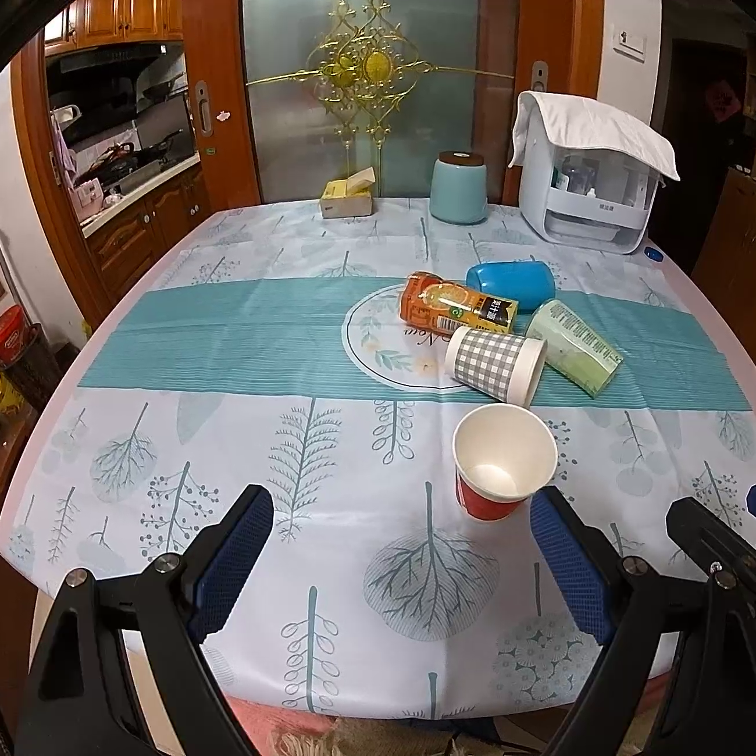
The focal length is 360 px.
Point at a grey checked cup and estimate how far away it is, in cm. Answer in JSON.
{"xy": [495, 364], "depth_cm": 30.7}
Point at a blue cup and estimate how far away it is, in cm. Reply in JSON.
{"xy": [510, 278], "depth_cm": 40.1}
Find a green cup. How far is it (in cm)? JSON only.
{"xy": [574, 349], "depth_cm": 32.9}
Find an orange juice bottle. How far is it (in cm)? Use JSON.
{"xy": [455, 305], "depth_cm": 36.2}
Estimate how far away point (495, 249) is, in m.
0.559
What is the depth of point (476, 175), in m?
0.554
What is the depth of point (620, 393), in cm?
35.3
